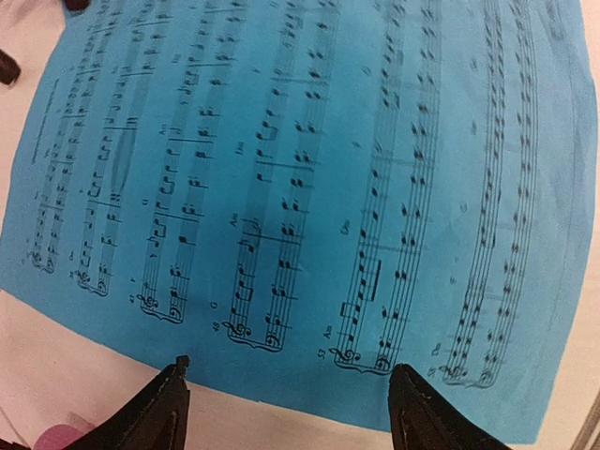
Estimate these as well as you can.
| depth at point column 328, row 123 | 114 mm. |
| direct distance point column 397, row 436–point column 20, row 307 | 226 mm. |
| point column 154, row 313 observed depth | 126 mm. |
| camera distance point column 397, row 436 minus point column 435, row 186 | -22 mm. |
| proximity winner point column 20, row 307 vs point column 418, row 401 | Point column 418, row 401. |
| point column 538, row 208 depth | 95 mm. |
